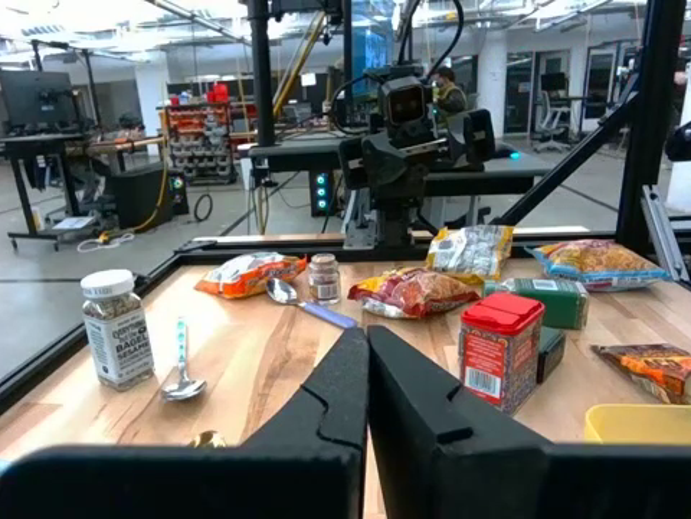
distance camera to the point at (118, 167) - 15 ft
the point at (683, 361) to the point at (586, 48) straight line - 16 ft
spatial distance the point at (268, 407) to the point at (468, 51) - 15 ft
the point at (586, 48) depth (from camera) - 15 ft
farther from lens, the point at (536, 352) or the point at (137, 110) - the point at (137, 110)
